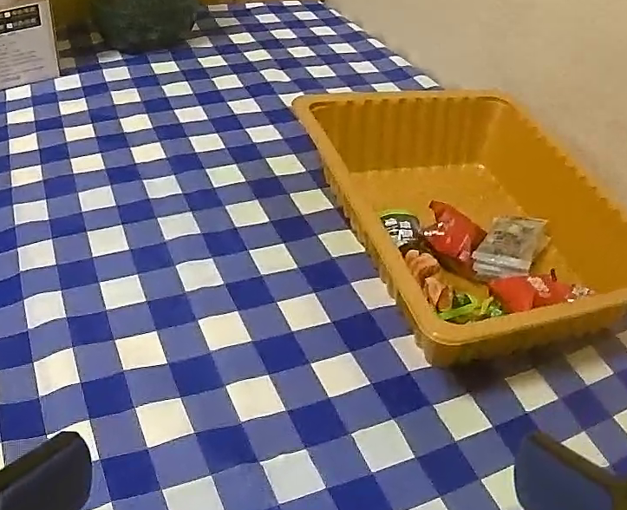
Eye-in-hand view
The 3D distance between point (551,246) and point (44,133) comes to 466 millimetres.
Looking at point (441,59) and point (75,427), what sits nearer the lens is point (75,427).
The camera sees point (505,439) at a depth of 360 millimetres.
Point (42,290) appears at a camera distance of 417 millimetres.
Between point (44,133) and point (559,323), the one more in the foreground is point (559,323).
